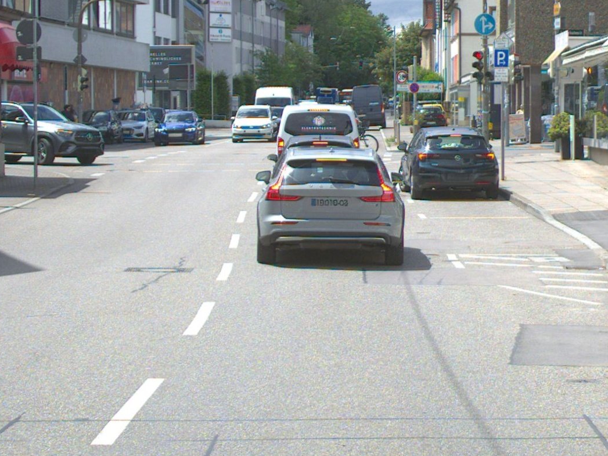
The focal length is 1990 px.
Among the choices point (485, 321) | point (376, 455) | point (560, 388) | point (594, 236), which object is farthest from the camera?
point (594, 236)

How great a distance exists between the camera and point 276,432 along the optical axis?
11.2 m

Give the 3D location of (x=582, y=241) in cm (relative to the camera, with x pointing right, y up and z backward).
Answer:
(422, -21, -3004)

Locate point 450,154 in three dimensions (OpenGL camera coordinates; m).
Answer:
(2.97, 1.48, -40.18)

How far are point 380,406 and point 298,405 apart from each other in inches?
20.0

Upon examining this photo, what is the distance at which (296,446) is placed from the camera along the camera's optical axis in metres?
10.7

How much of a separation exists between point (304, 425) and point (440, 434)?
82cm

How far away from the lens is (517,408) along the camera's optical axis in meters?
12.1

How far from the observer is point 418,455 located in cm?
1025

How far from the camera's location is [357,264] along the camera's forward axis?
25.8 metres

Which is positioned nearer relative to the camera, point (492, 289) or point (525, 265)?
point (492, 289)

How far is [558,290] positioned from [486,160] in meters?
18.6

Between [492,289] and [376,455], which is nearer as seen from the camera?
[376,455]

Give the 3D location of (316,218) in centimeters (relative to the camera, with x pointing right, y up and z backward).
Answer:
(15, 11, -2414)

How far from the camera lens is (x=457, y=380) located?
13.7 meters

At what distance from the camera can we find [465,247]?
29.0 m

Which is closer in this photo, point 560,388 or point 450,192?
point 560,388

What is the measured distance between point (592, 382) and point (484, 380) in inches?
29.4

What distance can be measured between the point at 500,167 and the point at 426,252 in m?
12.5

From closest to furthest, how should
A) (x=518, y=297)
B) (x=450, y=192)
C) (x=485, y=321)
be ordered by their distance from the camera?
1. (x=485, y=321)
2. (x=518, y=297)
3. (x=450, y=192)

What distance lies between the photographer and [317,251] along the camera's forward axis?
24.4 m

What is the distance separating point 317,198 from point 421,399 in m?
11.7

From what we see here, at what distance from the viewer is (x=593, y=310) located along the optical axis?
19.3 meters
